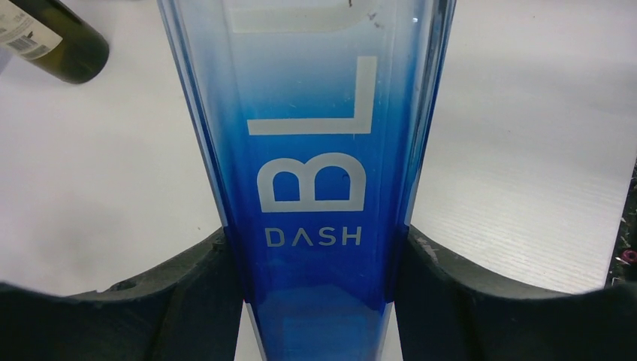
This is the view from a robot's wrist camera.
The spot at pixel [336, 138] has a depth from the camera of 7.5cm.
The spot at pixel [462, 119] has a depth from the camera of 27.3cm.
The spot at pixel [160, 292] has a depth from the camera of 6.7cm.
